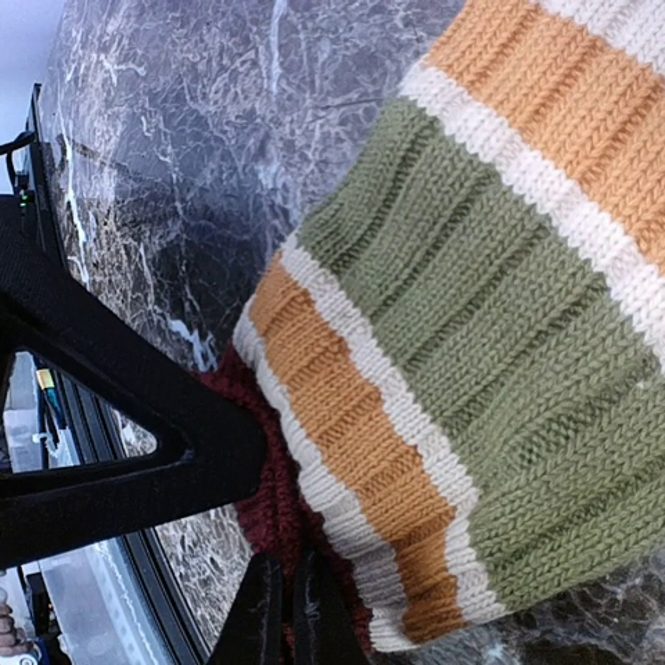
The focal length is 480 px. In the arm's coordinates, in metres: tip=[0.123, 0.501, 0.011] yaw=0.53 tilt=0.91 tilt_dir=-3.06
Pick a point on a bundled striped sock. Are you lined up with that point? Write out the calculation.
Bundled striped sock: pixel (492, 342)
Where the gripper would land if lowered straight down: (289, 574)
Error right in the picture ≈ 0.041 m
Error up in the picture ≈ 0.054 m
Picture right, in the arm's axes = (cos(yaw), sin(yaw)) = (cos(0.53), sin(0.53)) = (0.863, 0.506)
Picture up, in the arm's axes = (-sin(yaw), cos(yaw)) = (-0.506, 0.863)
Move = error right * picture right + error up * picture up = 0.041 * (0.863, 0.506) + 0.054 * (-0.506, 0.863) = (0.008, 0.067) m
New position = tip + move = (0.123, 0.501) + (0.008, 0.067) = (0.131, 0.568) m
Length of the move = sqrt(0.008^2 + 0.067^2) = 0.067 m
Lined up (within 0.02 m)? 0.067 >= 0.02, so no
